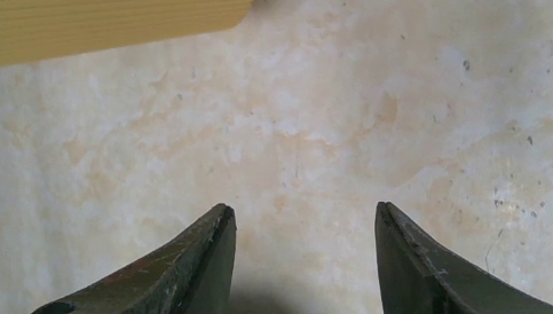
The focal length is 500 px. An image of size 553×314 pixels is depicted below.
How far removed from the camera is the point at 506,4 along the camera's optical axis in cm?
26.6

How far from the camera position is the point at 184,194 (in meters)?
0.439

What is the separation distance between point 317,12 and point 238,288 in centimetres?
22.9

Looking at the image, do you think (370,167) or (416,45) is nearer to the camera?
(416,45)

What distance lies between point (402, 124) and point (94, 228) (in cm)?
35.2

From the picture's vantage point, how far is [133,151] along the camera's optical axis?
473 mm

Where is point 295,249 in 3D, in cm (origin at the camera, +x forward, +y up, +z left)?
(37.5, -6.9, -1.6)

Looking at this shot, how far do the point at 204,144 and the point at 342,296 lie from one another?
166mm

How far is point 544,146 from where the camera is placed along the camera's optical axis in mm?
264

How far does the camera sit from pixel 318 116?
0.349 meters

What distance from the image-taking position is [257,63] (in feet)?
1.232

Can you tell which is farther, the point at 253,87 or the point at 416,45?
the point at 253,87

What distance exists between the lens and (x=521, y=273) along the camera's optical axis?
0.917 feet

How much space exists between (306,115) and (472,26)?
0.421 feet

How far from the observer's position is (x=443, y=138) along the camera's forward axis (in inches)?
11.72

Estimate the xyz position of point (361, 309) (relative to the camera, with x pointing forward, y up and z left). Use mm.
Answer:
(347, -108, -60)

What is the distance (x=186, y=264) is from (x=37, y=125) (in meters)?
0.529

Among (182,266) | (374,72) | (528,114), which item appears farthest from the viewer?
(374,72)

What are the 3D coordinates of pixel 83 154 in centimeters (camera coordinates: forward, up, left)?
(52.0, 0.3, 19.5)

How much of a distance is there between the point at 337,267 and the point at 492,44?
0.603 ft

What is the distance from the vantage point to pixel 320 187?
1.166 feet

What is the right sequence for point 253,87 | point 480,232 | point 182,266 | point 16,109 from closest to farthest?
point 182,266 → point 480,232 → point 253,87 → point 16,109

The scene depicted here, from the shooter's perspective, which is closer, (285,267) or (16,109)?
(285,267)
